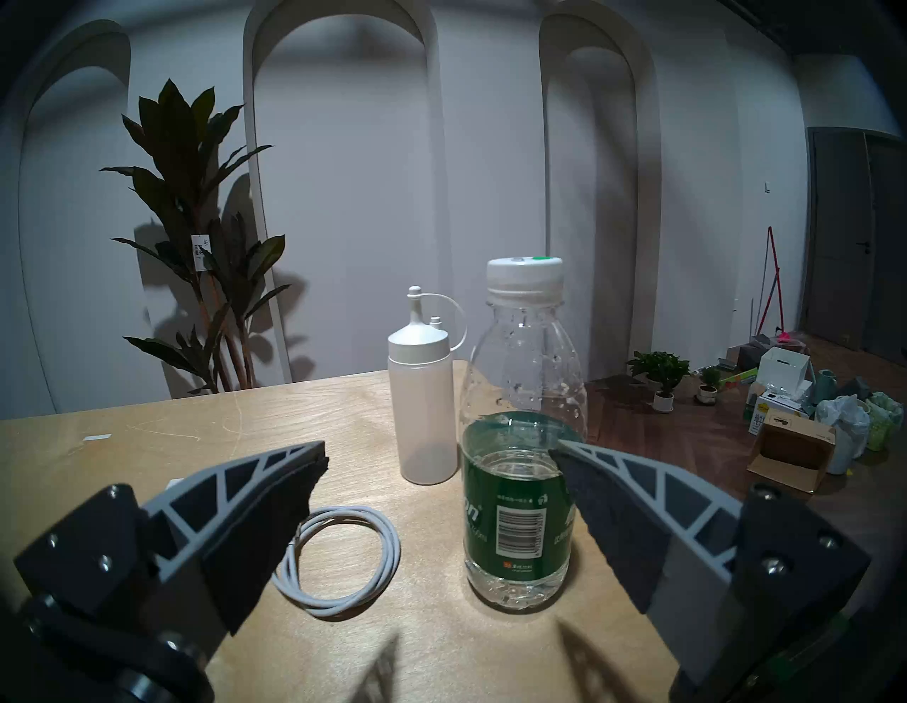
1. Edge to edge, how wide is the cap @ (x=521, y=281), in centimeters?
A gripper closing on the cap @ (x=521, y=281) needs an opening of about 2.0 cm.
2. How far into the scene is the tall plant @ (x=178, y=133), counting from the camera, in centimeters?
The camera sees the tall plant @ (x=178, y=133) at a depth of 88.3 cm.
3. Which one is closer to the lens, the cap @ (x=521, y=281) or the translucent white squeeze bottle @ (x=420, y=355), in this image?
Of the cap @ (x=521, y=281) and the translucent white squeeze bottle @ (x=420, y=355), the shallower in depth is the cap.
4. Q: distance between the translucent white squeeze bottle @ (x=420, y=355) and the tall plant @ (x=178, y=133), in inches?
Measured point to point, the translucent white squeeze bottle @ (x=420, y=355) and the tall plant @ (x=178, y=133) are 48.3 in apart.
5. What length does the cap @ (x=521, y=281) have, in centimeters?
Measured along its longest side, the cap @ (x=521, y=281) is about 3.1 cm.
